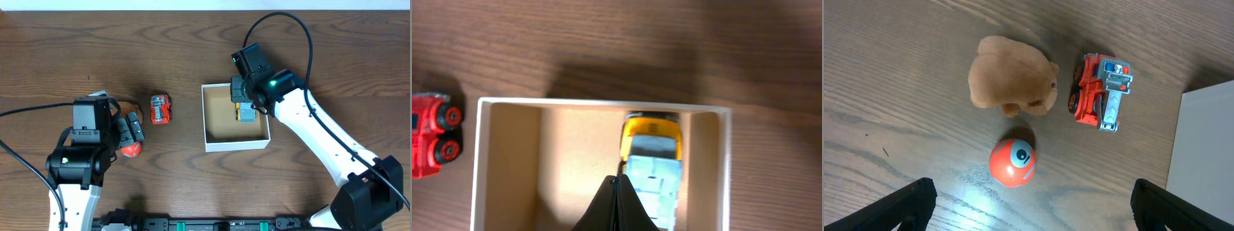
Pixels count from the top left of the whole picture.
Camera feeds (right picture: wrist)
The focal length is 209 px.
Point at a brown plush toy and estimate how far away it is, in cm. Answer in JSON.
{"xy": [1010, 80], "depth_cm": 21.5}
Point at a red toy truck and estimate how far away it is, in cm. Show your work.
Position in the image: (1099, 89)
Edge pixels: (1088, 123), (1111, 56)
Size in pixels = √((1111 − 1088)² + (123 − 56)²) = 71 px
Real size ≈ 8.4 cm
Distance = focal length × real size ÷ size in pixels = 209 × 8.4 ÷ 71 = 24.7 cm
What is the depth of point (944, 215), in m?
0.277
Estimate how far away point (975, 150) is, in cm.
28.8
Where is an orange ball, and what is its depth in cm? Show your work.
Position in the image: (1013, 162)
Edge pixels: (1012, 138), (1012, 186)
Size in pixels = 186 − 138 = 48 px
Real size ≈ 5.6 cm
Distance = focal length × real size ÷ size in pixels = 209 × 5.6 ÷ 48 = 24.4 cm
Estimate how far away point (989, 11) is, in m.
0.310
